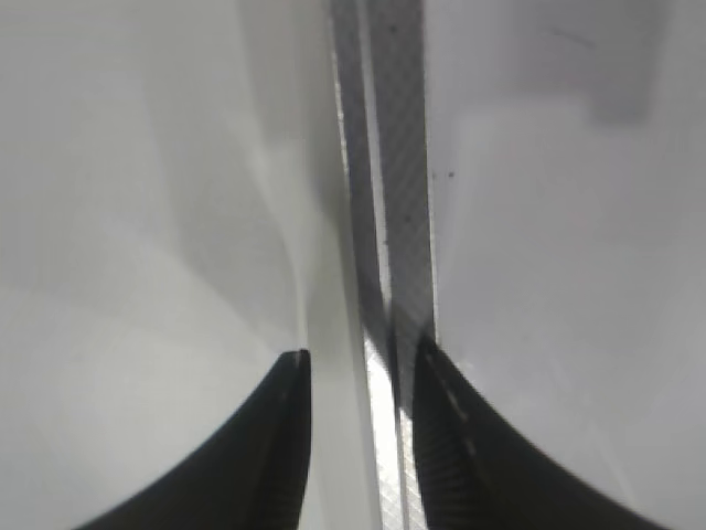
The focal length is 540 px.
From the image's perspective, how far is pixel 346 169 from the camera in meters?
0.115

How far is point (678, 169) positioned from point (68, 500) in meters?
0.174

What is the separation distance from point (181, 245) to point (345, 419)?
0.201ft

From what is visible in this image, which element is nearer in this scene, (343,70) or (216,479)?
(216,479)

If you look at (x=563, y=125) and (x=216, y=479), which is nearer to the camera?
(x=216, y=479)

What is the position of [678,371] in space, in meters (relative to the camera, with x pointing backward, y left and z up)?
(-0.140, -0.083, -0.032)

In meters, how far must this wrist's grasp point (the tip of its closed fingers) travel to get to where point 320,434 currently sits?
0.030

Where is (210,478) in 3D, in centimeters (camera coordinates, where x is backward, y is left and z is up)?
(-7.1, 1.9, -3.0)

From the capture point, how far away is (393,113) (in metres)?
0.110

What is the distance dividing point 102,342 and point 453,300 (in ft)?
0.279

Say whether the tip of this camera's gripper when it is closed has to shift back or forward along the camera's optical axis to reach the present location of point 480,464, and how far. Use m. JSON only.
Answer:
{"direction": "back", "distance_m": 0.044}

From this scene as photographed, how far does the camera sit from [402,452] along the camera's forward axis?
0.139 metres

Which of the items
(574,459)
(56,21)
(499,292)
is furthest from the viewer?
(574,459)

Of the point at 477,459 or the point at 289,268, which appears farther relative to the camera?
the point at 289,268

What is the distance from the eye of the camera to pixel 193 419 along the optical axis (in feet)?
0.461

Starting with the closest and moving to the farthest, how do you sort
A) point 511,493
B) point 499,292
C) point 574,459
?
1. point 511,493
2. point 499,292
3. point 574,459

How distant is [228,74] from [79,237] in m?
0.050

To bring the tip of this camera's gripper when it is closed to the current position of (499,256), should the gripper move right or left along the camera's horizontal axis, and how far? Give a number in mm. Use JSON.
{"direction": "right", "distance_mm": 31}

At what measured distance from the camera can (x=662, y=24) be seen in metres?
0.108

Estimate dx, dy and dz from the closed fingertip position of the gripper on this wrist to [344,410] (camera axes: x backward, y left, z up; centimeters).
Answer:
(-2.1, 0.5, -0.7)

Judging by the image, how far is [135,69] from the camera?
0.109m

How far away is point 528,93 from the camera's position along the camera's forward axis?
0.112m

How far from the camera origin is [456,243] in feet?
0.408

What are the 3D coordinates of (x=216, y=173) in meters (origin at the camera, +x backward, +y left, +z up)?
(-0.117, 0.029, 0.016)

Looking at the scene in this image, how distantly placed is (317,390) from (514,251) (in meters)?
0.060

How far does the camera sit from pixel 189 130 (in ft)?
0.372
